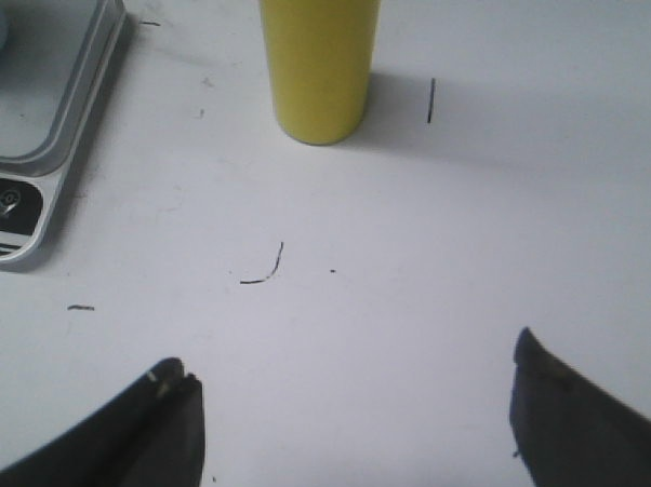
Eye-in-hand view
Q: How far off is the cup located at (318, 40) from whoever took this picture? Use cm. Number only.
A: 25.5
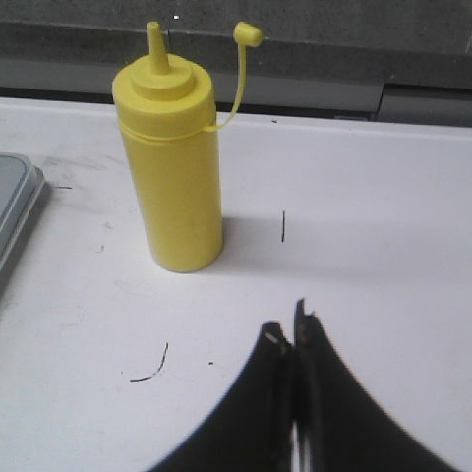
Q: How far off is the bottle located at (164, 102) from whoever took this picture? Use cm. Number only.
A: 28.5
